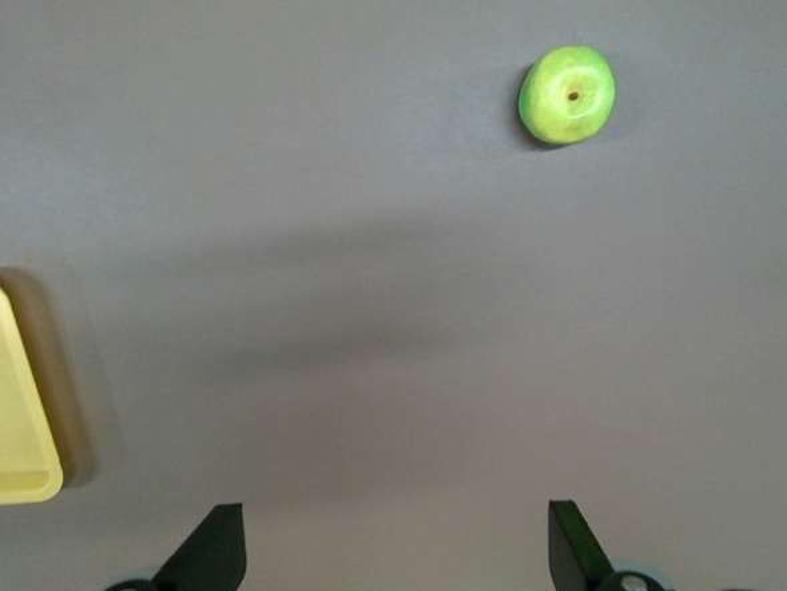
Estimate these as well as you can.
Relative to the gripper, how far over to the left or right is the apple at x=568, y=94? 13.0 cm right.
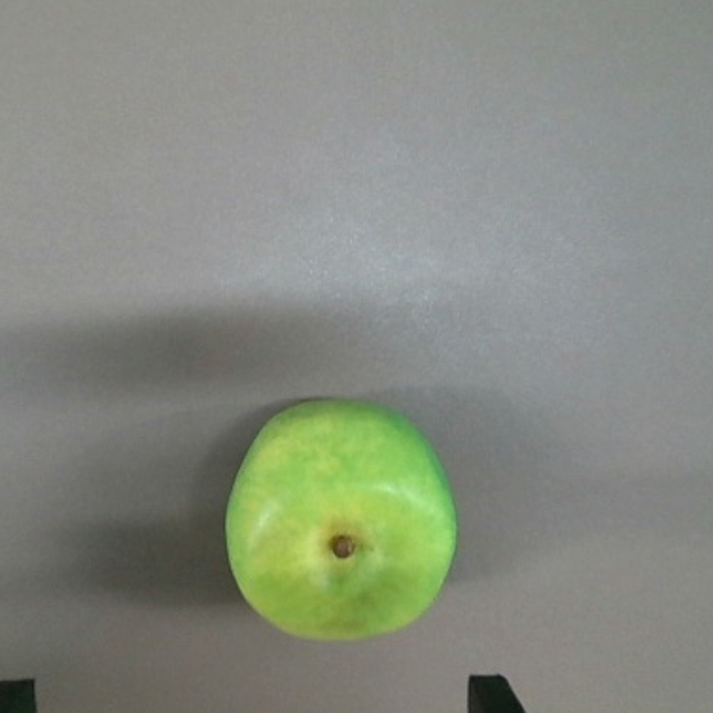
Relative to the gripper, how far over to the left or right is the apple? 2.5 cm right.
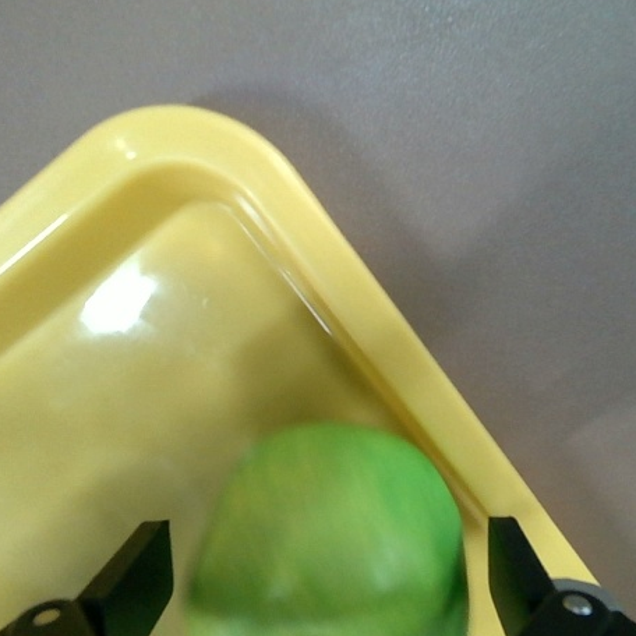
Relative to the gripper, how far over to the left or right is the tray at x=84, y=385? 8.0 cm left.
